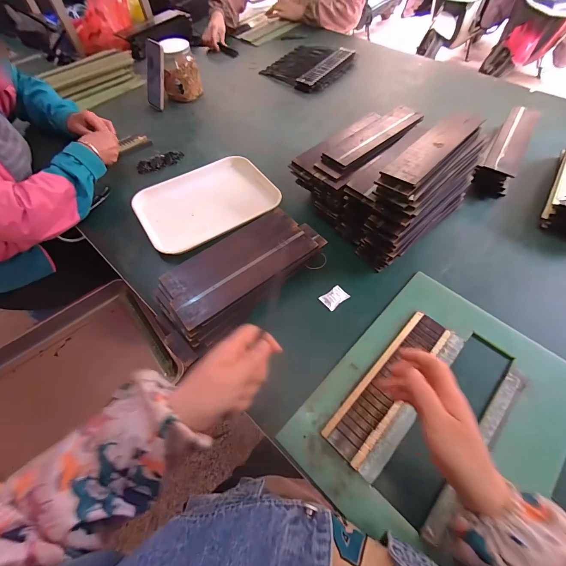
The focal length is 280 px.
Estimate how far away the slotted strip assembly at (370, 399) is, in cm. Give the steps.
Edges: (437, 323), (336, 451)
Actual size ≈ 25.2 cm
Size in pixels = √((437 - 336)² + (451 - 323)²) = 163 px
Depth = focal length · actual size / size in pixels = 280 · 25.2 / 163 = 43.3 cm
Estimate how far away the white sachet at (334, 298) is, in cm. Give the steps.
Edges: (324, 305), (343, 289)
Actual size ≈ 4.7 cm
Size in pixels = √((343 - 324)² + (305 - 289)²) = 25 px
Depth = focal length · actual size / size in pixels = 280 · 4.7 / 25 = 52.6 cm
